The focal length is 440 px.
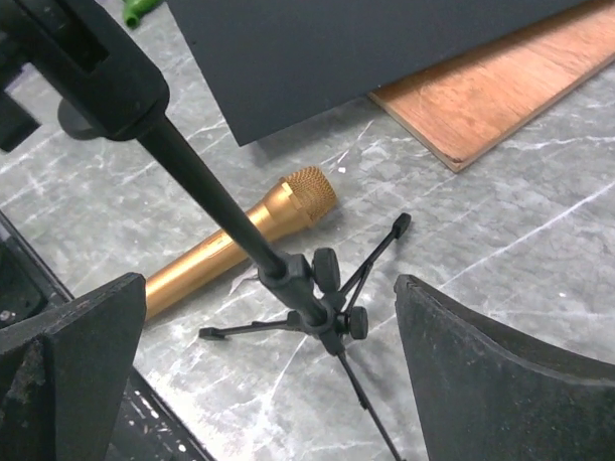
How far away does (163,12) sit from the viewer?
59.7cm

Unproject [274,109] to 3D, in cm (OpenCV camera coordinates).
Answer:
(-3.1, -11.0, 39.5)

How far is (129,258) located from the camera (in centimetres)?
42.7

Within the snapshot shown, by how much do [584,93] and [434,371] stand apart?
0.372 meters

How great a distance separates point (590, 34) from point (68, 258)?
54.1 cm

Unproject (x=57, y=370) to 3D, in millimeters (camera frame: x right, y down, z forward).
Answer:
(-54, 30, 90)

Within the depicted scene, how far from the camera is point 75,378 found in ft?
0.321

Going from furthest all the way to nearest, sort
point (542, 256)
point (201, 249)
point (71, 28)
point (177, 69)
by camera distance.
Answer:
point (177, 69) > point (201, 249) > point (542, 256) > point (71, 28)

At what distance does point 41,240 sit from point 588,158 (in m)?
0.536

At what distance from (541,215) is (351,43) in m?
0.207

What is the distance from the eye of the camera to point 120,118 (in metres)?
0.095

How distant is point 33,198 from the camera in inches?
19.74

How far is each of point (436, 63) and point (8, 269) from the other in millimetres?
478

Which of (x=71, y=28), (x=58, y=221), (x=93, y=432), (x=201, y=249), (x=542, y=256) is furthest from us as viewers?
(x=58, y=221)

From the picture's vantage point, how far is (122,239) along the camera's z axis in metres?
0.440

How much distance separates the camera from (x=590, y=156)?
35.6 centimetres

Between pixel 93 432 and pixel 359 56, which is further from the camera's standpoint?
pixel 359 56

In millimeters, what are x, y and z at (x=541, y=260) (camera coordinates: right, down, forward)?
(172, 22, 331)

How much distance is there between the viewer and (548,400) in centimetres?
6.3

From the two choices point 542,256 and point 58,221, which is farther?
point 58,221

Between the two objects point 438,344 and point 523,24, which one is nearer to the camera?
point 438,344

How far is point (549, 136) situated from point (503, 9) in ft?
0.380

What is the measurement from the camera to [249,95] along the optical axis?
38.4cm
